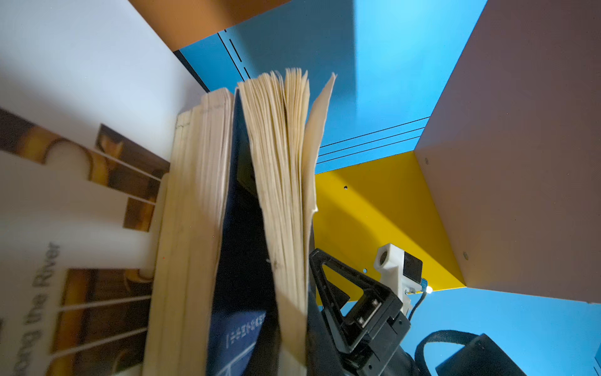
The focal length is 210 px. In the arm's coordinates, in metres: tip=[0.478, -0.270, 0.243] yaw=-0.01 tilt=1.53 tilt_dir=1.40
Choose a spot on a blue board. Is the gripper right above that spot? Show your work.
Blue board: pixel (391, 46)
Where the gripper would land: (238, 315)
Error right in the image ≈ -0.018 m (as if seen from straight overhead; perspective puts the point's pixel right of the landing spot)
Error up in the image ≈ 0.352 m
Image right, in the arm's axes = (cos(yaw), sin(yaw)) = (cos(-0.01), sin(-0.01)) = (1.000, -0.010)
Image up, in the arm's axes = (-sin(yaw), cos(yaw)) = (0.010, 1.000)
Move = error right * image right + error up * image up = -0.018 * (1.000, -0.010) + 0.352 * (0.010, 1.000) = (-0.014, 0.352) m
Goal = tip + move = (0.478, -0.270) + (-0.014, 0.352) = (0.464, 0.082) m
Length of the move = sqrt((-0.014)^2 + 0.352^2) = 0.352 m
Lined up (within 0.02 m)? 0.352 >= 0.02, so no
